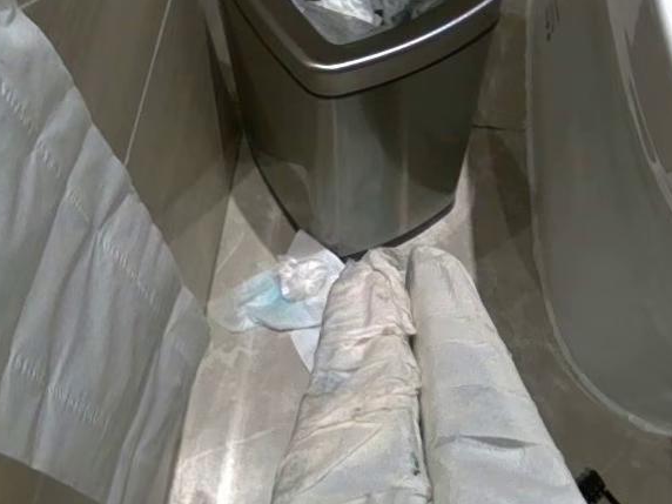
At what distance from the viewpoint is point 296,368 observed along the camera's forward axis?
0.750 meters

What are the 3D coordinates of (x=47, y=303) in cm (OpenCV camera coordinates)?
(-8.4, 1.5, 22.0)

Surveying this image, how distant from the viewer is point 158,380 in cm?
32.9

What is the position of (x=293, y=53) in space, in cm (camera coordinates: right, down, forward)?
(-3.0, -13.8, 54.5)

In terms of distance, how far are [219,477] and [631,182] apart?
440 mm

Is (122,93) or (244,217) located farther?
(244,217)

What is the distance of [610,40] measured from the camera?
0.487 m

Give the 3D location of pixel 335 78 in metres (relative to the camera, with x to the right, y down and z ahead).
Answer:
(0.000, -0.120, 0.543)

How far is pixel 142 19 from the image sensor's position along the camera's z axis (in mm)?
543

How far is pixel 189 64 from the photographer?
65.7 centimetres

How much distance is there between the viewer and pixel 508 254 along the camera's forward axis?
81.2cm

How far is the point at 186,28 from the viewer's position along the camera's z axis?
64.1 centimetres

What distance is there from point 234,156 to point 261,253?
4.50 inches

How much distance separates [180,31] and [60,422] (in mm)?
456

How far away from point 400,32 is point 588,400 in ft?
1.332

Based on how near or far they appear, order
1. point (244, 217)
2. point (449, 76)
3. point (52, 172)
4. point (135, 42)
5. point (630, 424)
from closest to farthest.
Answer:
1. point (52, 172)
2. point (135, 42)
3. point (449, 76)
4. point (630, 424)
5. point (244, 217)

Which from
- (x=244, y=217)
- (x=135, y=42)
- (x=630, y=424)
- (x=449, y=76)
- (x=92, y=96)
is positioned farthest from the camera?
(x=244, y=217)

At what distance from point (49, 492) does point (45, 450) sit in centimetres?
24.5

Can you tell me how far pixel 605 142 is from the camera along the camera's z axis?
0.602 m

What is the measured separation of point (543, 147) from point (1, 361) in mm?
689

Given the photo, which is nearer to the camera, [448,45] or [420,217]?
[448,45]

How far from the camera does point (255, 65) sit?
0.616 meters

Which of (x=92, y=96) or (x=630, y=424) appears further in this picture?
(x=630, y=424)
